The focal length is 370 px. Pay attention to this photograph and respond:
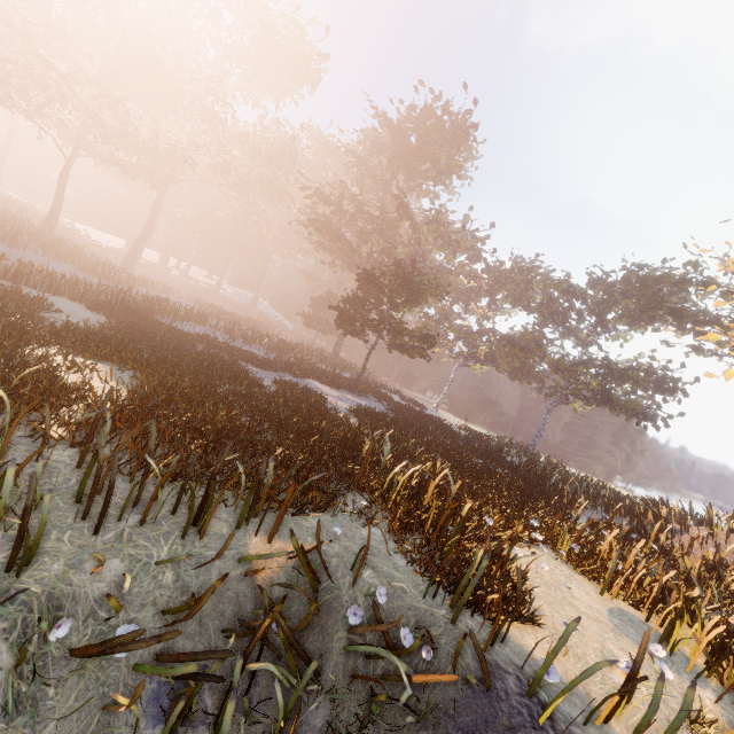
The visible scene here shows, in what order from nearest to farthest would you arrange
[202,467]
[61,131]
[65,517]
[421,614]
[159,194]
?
[65,517]
[421,614]
[202,467]
[61,131]
[159,194]

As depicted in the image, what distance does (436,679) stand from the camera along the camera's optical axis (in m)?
4.09

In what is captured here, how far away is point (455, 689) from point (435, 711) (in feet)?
1.04

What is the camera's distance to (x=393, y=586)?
17.1 feet

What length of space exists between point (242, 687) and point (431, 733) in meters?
2.13

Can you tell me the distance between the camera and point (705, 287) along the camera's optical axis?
82.1 feet

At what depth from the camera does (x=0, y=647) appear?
2826 mm

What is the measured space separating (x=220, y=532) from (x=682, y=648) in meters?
8.69

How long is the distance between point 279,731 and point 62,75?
41.5 m

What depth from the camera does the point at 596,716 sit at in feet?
14.3

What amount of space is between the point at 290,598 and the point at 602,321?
3404cm

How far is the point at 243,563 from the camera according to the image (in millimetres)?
4586

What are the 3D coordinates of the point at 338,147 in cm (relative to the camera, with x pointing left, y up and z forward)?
(277, 2167, 3622)

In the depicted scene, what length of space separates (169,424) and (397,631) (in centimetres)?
544

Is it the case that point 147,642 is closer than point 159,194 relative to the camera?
Yes

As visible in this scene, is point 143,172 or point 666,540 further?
point 143,172

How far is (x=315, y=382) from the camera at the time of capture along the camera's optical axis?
2145 centimetres

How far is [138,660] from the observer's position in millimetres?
3555

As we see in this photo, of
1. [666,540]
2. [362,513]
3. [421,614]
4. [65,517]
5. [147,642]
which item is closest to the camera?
[147,642]

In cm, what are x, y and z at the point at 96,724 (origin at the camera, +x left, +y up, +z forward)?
(236, -312, 320)

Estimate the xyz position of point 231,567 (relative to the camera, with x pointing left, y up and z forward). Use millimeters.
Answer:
(1658, -2441, 4477)

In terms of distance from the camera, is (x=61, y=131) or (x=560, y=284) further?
(x=61, y=131)

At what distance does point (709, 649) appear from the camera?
7293mm
